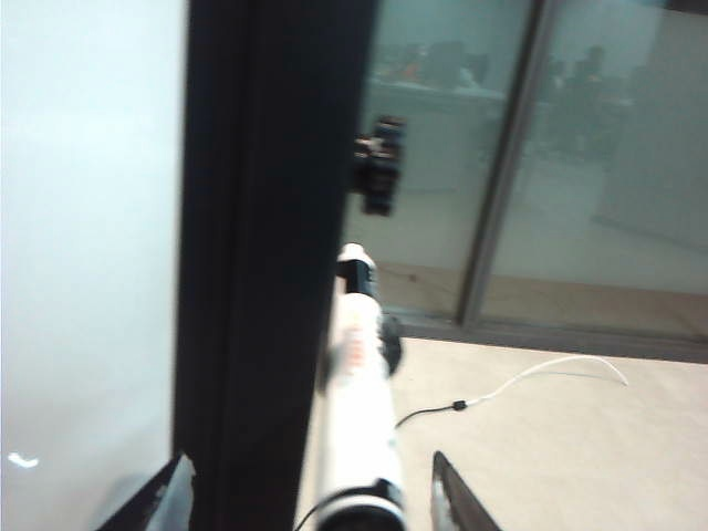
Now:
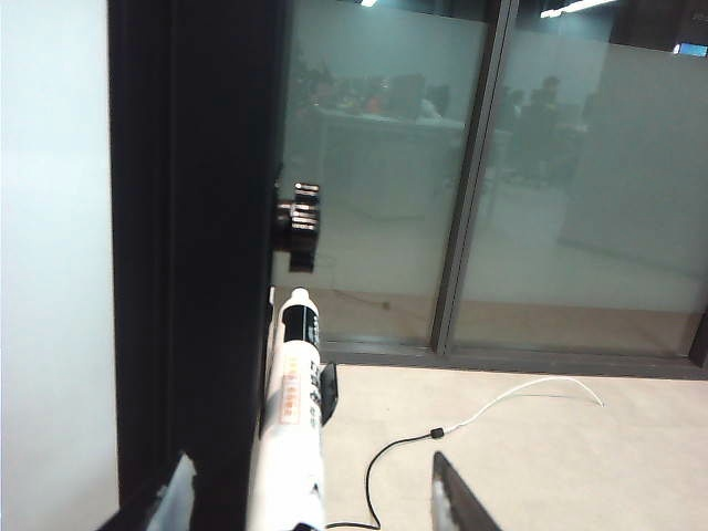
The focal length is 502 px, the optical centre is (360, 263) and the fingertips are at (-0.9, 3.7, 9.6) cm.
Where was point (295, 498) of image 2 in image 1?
[368, 452]
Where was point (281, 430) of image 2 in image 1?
[348, 381]
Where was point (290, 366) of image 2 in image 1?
[352, 319]
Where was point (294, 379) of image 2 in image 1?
[358, 332]
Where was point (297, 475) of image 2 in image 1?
[368, 428]
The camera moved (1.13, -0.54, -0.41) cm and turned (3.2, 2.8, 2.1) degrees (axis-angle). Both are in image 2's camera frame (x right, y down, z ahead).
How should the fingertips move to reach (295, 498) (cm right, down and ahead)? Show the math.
Same point in image 1: (368, 452)
Lens distortion: small
With the camera's turn undone = (368, 452) rotated by (-3.2, -2.8, -2.1) degrees = (351, 485)
Parallax in x = 351 − 295 = 56 px
Pixels from centre = 351 − 360 = -9 px
Depth = (focal length × move right − pixels from centre × move ahead) / parallax = (502 × 1.13 − (-9) × (-0.41)) / 56 = (567.26 − 3.69) / 56 = 563.57 / 56 = 10.1 cm
Right of the camera = (x − centre x) × depth / focal length = (295 − 360) × 10.1 / 502 = -1.3 cm
Down from the camera = (y − centre y) × depth / focal length = (498 − 263) × 10.1 / 502 = 4.7 cm
Offset = (right, down, depth) − fingertips = (-1.3, 4.7, 10.1) − (-0.9, 3.7, 9.6) = (-0.4, 1.0, 0.5) cm
Between the fingers? maybe
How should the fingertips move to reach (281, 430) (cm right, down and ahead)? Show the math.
Same point in image 1: (348, 381)
Lens distortion: small
With the camera's turn undone = (348, 381) rotated by (-3.2, -2.8, -2.1) degrees = (328, 412)
Parallax in x = 328 − 281 = 47 px
Pixels from centre = 328 − 360 = -32 px
Depth = (focal length × move right − pixels from centre × move ahead) / parallax = (502 × 1.13 − (-32) × (-0.41)) / 47 = (567.26 − 13.12) / 47 = 554.14 / 47 = 11.8 cm
Right of the camera = (x − centre x) × depth / focal length = (281 − 360) × 11.8 / 502 = -1.9 cm
Down from the camera = (y − centre y) × depth / focal length = (430 − 263) × 11.8 / 502 = 3.9 cm
Offset = (right, down, depth) − fingertips = (-1.9, 3.9, 11.8) − (-0.9, 3.7, 9.6) = (-1.0, 0.2, 2.2) cm
Between the fingers? no
